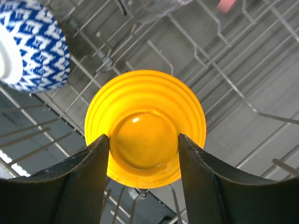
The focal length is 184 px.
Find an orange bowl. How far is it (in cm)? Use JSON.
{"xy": [145, 91], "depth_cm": 14.7}
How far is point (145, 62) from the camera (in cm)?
29.7
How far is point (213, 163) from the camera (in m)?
0.088
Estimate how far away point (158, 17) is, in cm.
21.4
